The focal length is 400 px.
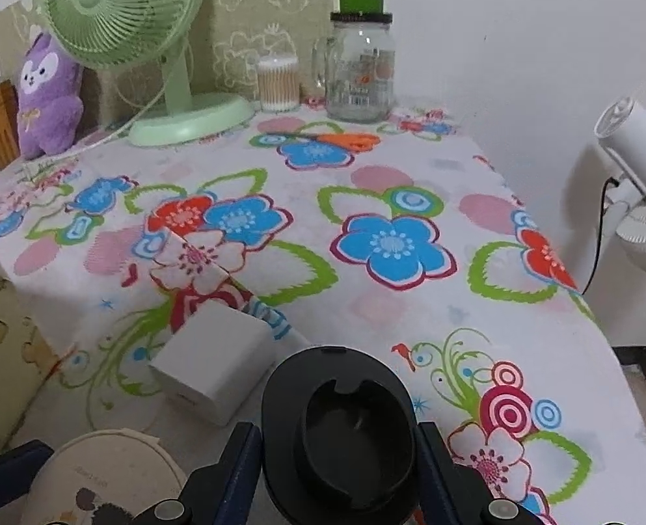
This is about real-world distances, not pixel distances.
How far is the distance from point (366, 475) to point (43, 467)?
122 mm

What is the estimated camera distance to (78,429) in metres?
0.156

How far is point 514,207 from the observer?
1.031 ft

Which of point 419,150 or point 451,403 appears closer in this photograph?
point 451,403

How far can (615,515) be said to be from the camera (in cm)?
11.2

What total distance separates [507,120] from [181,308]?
0.601 m

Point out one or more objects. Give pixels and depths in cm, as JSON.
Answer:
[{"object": "black oval holder", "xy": [339, 446], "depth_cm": 10.6}]

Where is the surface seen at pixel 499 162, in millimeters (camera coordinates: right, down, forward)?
(304, -184, 642)

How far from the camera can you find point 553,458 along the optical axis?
0.456 feet

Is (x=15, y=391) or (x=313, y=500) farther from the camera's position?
(x=15, y=391)

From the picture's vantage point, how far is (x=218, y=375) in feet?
0.504

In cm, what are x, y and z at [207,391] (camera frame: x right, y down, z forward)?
(-4.6, 5.0, 14.7)

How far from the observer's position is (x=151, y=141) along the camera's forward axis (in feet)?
1.476

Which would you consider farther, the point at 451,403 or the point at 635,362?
the point at 635,362

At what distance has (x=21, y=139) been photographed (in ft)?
1.593

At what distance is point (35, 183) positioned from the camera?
16.38 inches

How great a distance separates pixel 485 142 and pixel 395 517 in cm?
64.6

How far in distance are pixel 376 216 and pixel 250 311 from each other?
0.126 meters
